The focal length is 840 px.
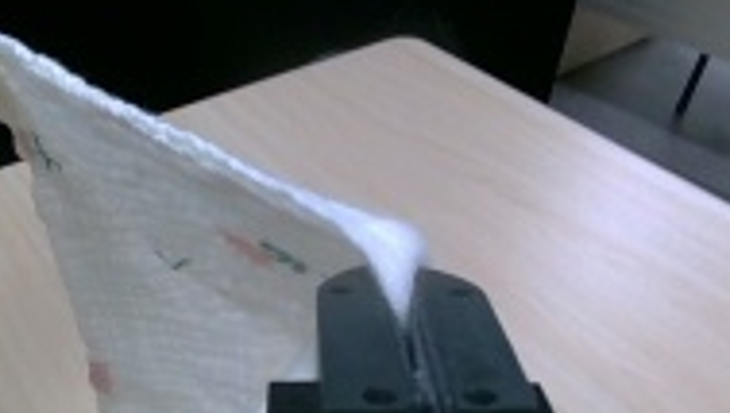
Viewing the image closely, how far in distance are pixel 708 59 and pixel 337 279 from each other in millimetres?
2185

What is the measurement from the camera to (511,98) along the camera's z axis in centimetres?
70.6

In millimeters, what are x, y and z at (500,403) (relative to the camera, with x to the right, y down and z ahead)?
(13, 18, 78)

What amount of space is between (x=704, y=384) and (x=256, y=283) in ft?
1.167

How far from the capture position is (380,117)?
68.3 cm

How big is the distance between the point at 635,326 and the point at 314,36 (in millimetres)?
1021

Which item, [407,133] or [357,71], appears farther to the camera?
[357,71]

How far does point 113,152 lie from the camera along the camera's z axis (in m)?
0.170

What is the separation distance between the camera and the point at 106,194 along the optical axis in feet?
0.571

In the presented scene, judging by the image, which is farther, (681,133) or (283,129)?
(681,133)

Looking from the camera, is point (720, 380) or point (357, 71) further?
point (357, 71)

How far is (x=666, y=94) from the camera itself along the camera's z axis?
6.515 ft

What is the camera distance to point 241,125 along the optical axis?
0.680 m

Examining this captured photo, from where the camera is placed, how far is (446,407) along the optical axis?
0.079 meters

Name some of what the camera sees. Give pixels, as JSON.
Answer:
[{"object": "cloth", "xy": [160, 268]}]

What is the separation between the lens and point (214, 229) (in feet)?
0.534

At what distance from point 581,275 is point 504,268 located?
0.152 feet

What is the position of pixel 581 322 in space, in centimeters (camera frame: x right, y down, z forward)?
(12.4, 6.7, 48.6)
